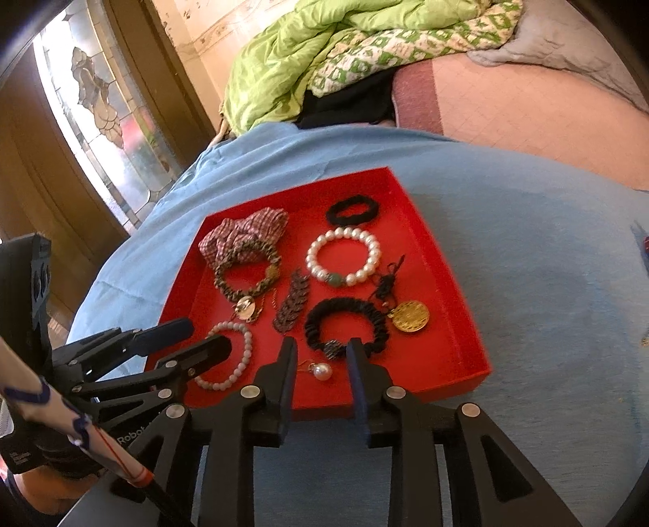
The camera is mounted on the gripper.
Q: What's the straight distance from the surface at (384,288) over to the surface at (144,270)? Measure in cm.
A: 36.0 centimeters
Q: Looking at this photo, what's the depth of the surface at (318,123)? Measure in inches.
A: 19.6 inches
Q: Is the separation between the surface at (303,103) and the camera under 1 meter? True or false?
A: true
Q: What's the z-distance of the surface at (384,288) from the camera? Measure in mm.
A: 181 millimeters
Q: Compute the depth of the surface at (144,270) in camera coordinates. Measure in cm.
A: 32.6 centimeters
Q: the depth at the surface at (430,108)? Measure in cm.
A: 36.3 centimeters
